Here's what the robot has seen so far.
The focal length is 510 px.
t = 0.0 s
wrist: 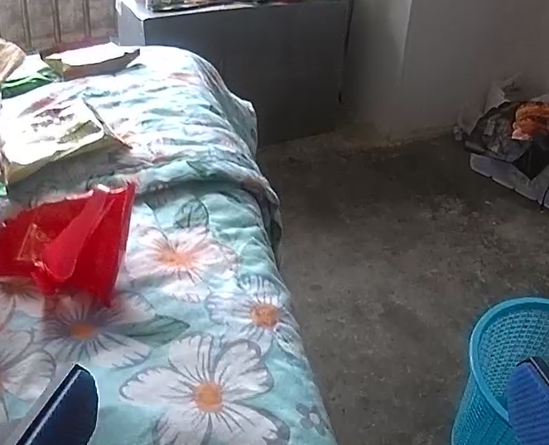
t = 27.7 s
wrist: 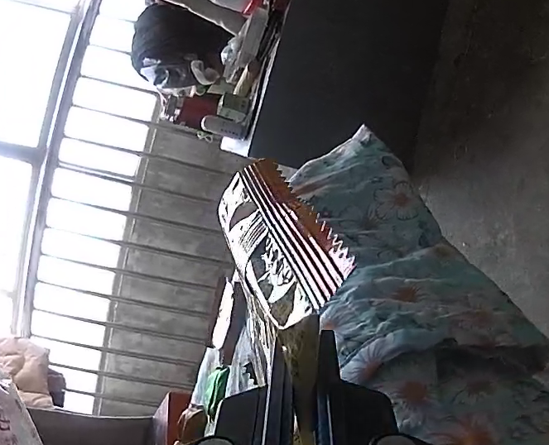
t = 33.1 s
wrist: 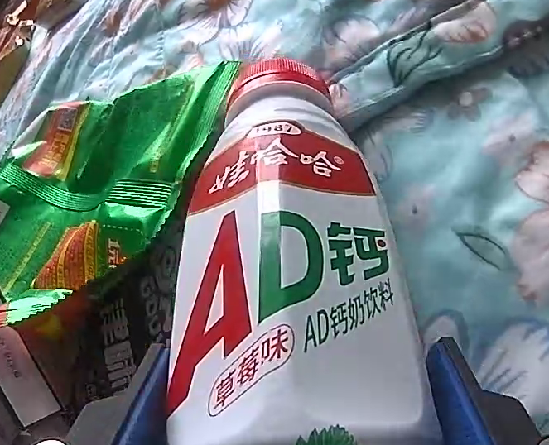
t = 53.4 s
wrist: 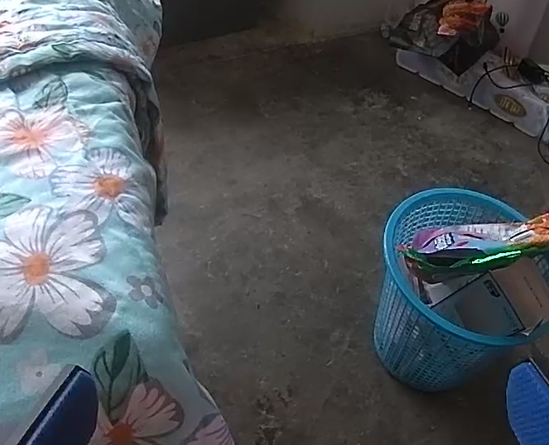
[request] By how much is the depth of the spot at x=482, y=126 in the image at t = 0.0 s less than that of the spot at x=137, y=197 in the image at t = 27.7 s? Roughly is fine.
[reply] 118 cm.
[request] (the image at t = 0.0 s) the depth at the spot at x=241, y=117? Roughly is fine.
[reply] 75 cm.
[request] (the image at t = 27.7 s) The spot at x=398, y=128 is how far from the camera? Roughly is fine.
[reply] 122 cm.
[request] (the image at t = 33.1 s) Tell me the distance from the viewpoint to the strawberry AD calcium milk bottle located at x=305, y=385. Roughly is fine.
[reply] 9 cm.
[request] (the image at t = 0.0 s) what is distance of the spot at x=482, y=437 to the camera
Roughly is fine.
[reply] 59 cm.
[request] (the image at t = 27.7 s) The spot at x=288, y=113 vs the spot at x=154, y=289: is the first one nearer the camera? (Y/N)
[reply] Y.
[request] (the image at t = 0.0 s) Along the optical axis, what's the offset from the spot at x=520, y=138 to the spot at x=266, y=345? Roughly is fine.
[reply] -90 cm.
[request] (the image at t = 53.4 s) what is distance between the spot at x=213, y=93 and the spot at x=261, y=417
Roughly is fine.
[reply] 78 cm.
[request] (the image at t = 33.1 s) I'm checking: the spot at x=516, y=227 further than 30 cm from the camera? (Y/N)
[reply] N.
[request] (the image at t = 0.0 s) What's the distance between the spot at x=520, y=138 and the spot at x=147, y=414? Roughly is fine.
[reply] 120 cm.
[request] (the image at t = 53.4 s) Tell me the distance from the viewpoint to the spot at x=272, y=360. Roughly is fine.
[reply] 73 cm.
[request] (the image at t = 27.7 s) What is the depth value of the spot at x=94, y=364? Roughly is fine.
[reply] 258 cm.
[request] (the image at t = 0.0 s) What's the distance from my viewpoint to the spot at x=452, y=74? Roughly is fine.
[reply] 143 cm.
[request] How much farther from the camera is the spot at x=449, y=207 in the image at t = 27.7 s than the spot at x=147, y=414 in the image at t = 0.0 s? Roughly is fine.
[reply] 86 cm.
